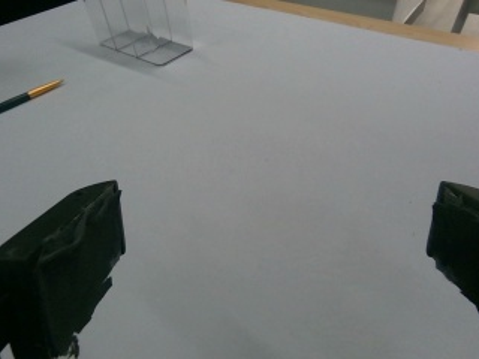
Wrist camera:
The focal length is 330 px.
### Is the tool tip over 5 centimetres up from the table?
Yes.

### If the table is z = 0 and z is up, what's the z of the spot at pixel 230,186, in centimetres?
0.0 centimetres.

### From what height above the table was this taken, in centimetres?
17.8 centimetres.

